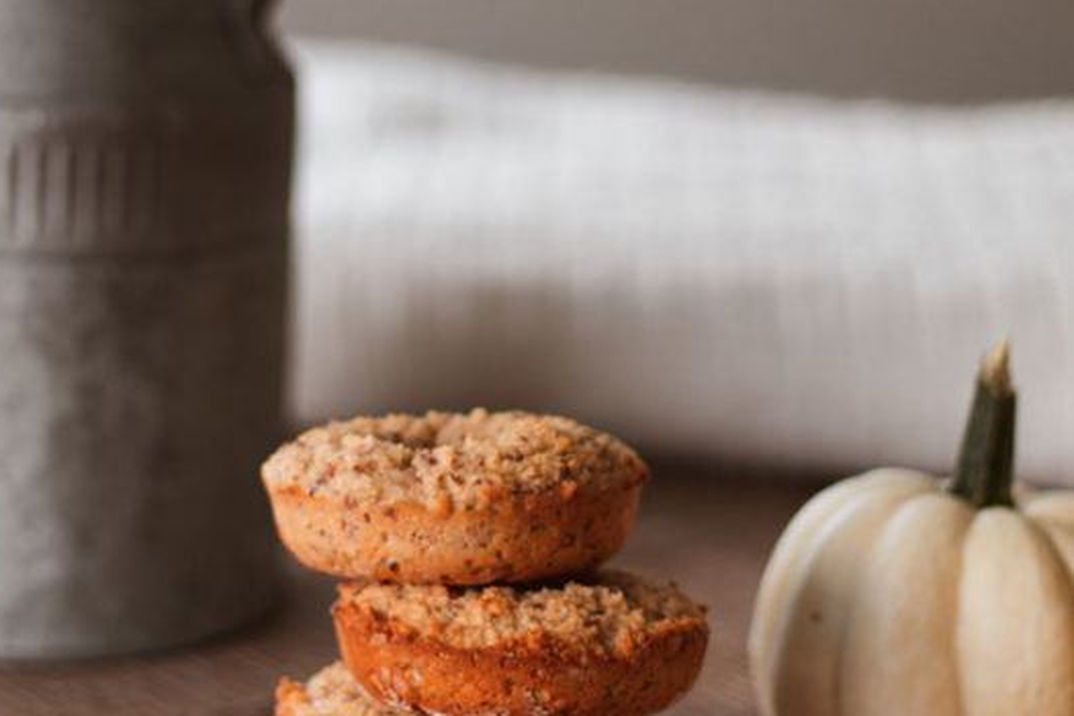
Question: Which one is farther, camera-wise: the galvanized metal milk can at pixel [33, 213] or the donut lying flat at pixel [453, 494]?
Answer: The galvanized metal milk can

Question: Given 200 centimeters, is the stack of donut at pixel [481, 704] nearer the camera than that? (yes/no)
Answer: Yes

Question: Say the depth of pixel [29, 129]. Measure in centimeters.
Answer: 96 centimeters

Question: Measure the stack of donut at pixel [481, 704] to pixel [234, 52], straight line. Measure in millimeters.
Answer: 273 millimeters

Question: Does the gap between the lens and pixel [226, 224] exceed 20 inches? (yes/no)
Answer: Yes

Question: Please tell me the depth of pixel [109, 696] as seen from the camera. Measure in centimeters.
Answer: 96 centimeters

